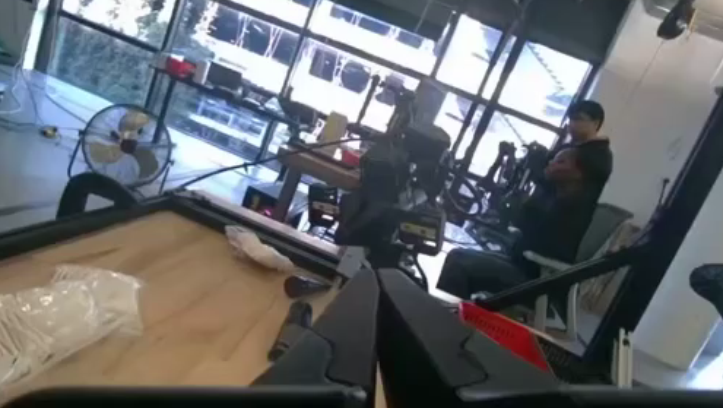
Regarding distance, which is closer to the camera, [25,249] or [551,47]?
[25,249]

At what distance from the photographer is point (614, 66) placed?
4340 millimetres

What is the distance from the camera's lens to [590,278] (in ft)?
2.33

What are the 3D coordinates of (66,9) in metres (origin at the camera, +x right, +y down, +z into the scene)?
(-2.855, -1.881, 4.422)

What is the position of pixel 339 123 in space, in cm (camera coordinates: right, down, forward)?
(-12.0, -43.0, 254.5)

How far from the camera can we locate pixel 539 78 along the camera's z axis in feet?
14.65

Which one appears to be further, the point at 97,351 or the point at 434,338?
the point at 97,351

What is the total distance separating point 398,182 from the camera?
0.60m

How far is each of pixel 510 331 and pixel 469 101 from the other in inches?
157.91

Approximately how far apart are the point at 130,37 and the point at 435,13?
2.90 metres

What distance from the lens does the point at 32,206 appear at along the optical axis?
242.2 cm

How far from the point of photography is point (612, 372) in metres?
0.69

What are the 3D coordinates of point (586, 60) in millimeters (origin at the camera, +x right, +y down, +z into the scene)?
(2064, -1317, 4442)

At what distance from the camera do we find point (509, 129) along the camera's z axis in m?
4.50

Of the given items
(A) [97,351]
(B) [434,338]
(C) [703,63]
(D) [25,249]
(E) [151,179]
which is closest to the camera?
(B) [434,338]

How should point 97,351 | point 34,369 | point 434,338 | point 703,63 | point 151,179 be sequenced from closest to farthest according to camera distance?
point 434,338 → point 34,369 → point 97,351 → point 151,179 → point 703,63

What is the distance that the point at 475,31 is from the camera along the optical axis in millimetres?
4410

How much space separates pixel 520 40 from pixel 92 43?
158.61 inches

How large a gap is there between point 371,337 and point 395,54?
4.55 metres

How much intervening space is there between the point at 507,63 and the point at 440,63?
0.60 m

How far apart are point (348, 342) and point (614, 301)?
30.08 inches

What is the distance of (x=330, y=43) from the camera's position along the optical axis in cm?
438.4

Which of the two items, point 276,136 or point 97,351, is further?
point 276,136
